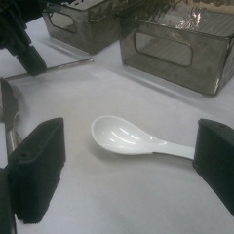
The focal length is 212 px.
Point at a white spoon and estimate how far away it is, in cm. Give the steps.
Pixel: (129, 138)
Endpoints: (92, 126), (187, 158)
Apparent size = √((187 - 92)² + (158 - 126)²) = 100 px
Real size ≈ 9.7 cm
Depth = focal length · real size / apparent size = 212 · 9.7 / 100 = 20.6 cm
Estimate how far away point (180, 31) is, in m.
0.23
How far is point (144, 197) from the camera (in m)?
0.18
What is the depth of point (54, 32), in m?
0.42
